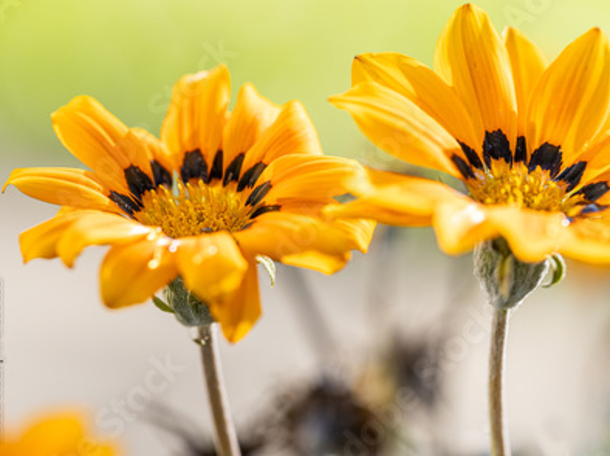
the flower center disc @ (195, 209) max extent: 2.2 centimetres
breadth of the orange petal with yellow tip @ (477, 68): 1.1 centimetres
the orange petal with yellow tip @ (477, 68) z distance from camera: 22.3 centimetres
